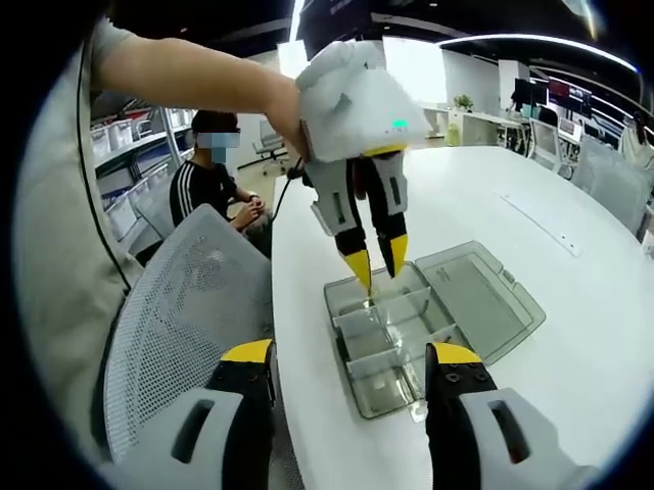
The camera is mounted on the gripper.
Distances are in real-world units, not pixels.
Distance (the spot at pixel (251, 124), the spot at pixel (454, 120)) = 145.1 inches
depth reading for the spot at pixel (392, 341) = 9.1 inches
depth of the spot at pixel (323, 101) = 3.5 inches
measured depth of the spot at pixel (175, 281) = 8.1 inches
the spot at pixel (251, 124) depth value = 125.9 inches
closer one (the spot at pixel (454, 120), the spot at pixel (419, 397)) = the spot at pixel (419, 397)
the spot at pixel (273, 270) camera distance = 14.2 inches
